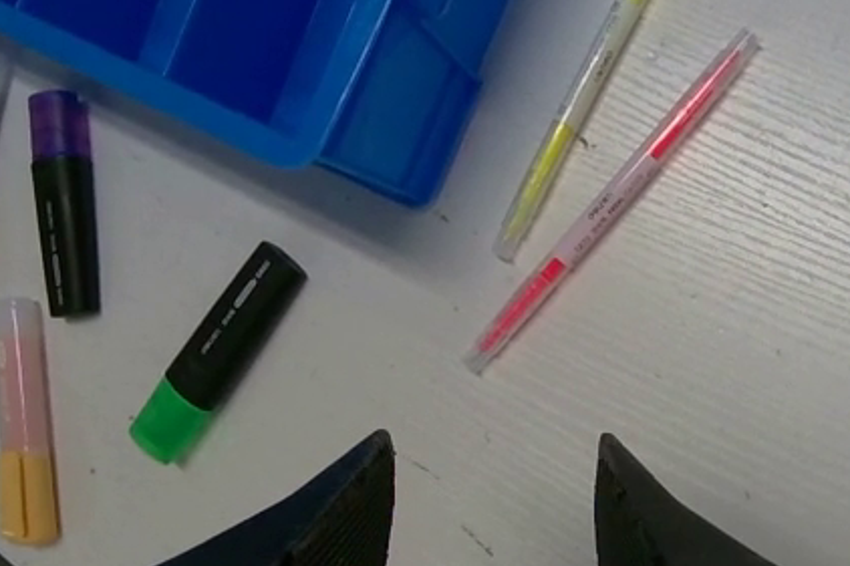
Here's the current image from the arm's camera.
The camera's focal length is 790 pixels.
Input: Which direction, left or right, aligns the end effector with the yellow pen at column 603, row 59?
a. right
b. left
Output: a
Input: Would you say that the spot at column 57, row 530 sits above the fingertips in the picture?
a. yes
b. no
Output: b
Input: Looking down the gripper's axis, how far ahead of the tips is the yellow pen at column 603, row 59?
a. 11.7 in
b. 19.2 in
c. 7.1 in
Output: c
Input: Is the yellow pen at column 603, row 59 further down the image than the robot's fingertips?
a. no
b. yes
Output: a
